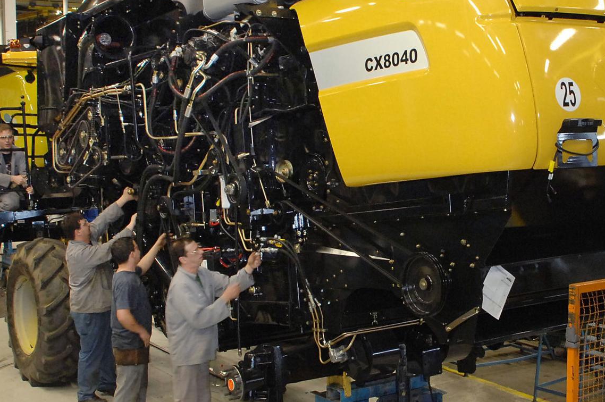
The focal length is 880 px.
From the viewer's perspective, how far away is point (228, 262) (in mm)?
5105

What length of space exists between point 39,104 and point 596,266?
16.4 feet

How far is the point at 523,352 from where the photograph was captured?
738 cm

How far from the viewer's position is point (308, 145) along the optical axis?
4519 mm

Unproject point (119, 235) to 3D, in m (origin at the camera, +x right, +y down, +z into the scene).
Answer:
(-1.18, 0.23, 5.98)

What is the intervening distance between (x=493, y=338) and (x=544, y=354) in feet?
11.4

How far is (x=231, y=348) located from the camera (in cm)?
559

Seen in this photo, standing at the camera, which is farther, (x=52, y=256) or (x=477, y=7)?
(x=52, y=256)

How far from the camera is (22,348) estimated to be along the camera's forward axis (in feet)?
23.7

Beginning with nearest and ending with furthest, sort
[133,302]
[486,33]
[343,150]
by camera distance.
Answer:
[486,33] → [343,150] → [133,302]

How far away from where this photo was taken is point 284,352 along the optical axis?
501 cm

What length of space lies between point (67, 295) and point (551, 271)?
400cm

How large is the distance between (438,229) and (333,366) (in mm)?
1534

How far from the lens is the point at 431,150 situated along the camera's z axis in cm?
359

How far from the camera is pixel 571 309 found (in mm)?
3536

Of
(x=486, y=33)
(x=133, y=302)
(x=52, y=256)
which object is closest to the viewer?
(x=486, y=33)

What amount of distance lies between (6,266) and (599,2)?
8.63 m

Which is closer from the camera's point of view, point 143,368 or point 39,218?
point 143,368

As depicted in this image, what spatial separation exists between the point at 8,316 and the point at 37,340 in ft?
1.71

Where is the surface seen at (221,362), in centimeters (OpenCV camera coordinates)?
(-65, 134, 741)

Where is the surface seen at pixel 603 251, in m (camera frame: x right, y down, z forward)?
(1.45, 0.25, 4.11)

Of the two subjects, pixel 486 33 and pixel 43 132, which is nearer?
pixel 486 33

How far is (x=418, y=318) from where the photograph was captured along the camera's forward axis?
435 centimetres
